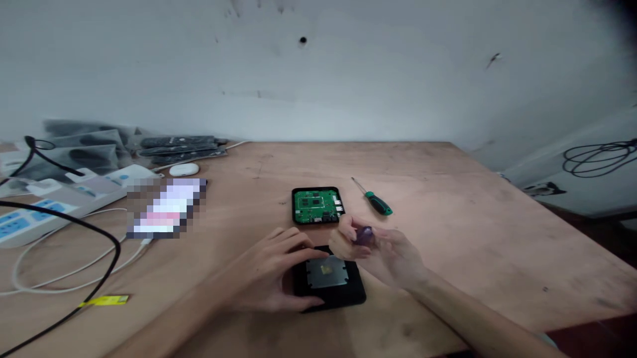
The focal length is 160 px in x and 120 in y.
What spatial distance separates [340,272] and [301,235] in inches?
3.97

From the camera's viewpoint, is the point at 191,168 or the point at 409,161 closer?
the point at 191,168

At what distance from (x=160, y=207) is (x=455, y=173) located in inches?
30.73

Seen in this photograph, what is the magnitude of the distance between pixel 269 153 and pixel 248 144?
92mm

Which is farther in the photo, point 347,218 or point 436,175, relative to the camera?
point 436,175

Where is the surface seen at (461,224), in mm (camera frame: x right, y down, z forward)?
(319, 131, 347)

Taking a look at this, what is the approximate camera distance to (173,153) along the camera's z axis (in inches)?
16.46

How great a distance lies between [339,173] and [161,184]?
39.9 centimetres

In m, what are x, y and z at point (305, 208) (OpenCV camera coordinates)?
(-0.027, 0.082, 0.340)

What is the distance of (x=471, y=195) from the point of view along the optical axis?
0.421m

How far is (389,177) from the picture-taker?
0.446 m

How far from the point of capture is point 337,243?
21.3 centimetres

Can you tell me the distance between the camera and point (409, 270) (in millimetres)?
186

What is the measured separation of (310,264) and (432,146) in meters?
0.668

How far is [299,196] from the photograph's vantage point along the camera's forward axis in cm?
36.1

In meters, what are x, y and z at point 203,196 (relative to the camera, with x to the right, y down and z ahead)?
(-0.280, 0.053, 0.383)

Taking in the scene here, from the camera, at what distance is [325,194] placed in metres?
0.371

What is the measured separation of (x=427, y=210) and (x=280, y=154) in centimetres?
43.6

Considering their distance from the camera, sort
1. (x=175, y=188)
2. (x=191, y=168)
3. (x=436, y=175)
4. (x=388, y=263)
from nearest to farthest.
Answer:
(x=388, y=263) → (x=175, y=188) → (x=191, y=168) → (x=436, y=175)

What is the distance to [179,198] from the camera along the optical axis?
0.342m

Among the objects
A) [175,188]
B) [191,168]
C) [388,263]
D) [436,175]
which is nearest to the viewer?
[388,263]

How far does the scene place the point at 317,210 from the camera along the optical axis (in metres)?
0.338
